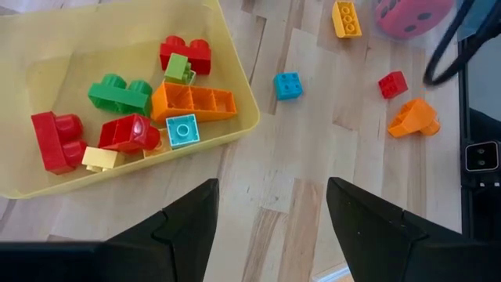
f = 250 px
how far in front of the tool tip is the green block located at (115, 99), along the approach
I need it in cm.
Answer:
Approx. 19.3cm.
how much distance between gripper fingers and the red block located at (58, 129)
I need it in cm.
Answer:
Looks like 28.1cm.
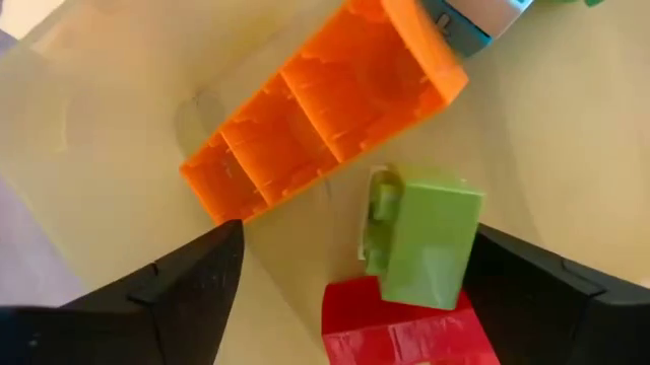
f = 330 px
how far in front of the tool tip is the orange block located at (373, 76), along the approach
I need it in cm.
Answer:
Approx. 0.5cm.
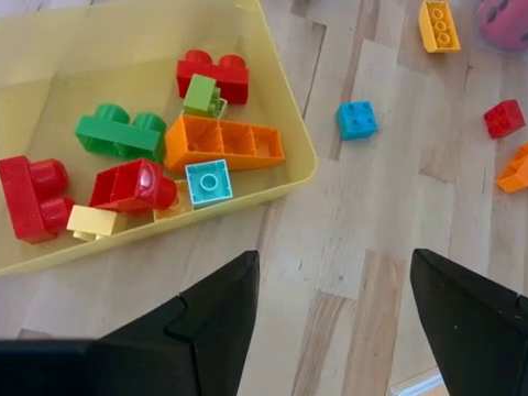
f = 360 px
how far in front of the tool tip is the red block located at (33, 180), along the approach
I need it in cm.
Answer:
Approx. 16.8cm.
